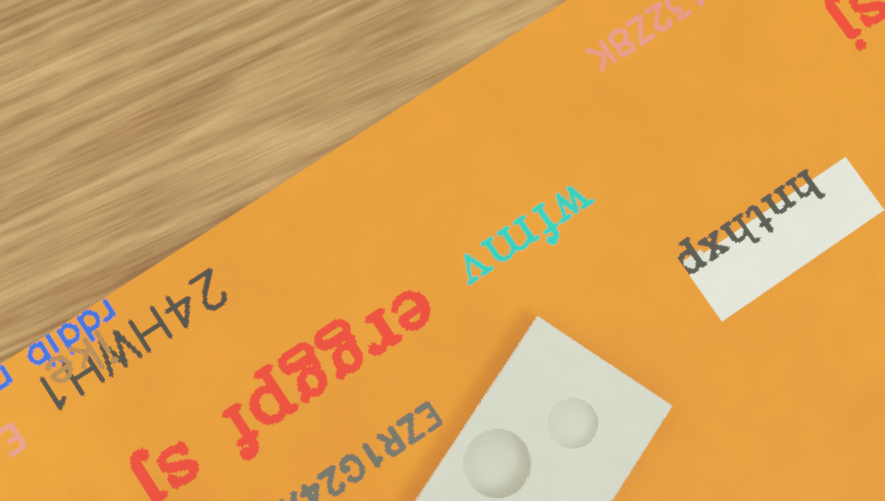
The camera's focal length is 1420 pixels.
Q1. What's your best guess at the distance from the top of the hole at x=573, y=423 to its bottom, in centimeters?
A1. 0.3 centimetres

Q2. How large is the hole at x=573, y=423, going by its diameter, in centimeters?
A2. 2.1 centimetres

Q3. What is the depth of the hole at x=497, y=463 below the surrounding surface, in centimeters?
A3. 0.7 centimetres

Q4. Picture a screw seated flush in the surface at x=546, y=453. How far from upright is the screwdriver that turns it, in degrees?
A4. 0°

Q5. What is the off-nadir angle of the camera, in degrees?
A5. 10°

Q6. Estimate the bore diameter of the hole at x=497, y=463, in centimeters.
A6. 2.8 centimetres

